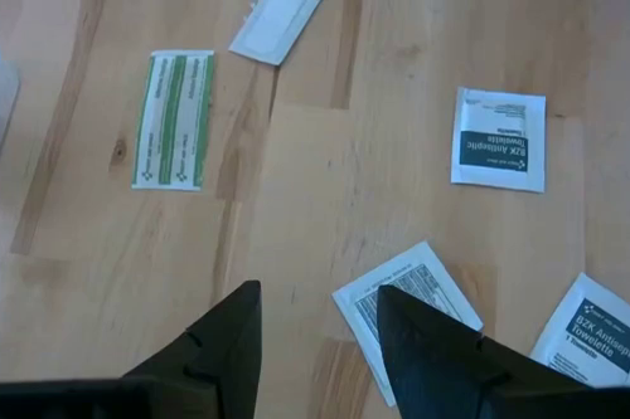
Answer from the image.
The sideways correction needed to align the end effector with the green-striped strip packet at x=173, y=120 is 3 inches to the left.
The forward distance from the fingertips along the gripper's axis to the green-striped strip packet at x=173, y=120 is 6 inches.
